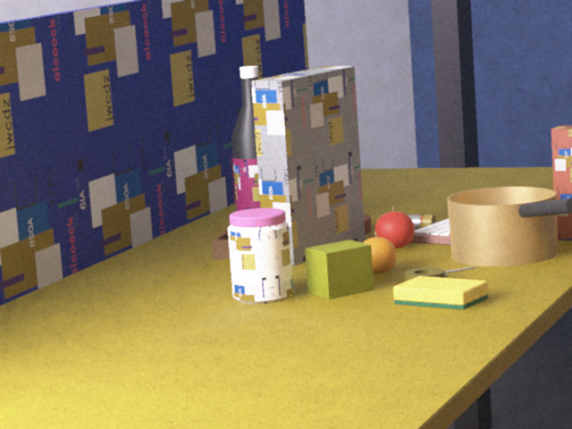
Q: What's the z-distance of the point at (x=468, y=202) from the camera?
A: approx. 9.3 feet
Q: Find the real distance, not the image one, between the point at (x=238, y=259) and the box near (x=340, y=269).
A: approx. 0.5 feet
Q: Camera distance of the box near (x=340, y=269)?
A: approx. 8.5 feet
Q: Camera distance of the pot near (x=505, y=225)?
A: approx. 8.9 feet
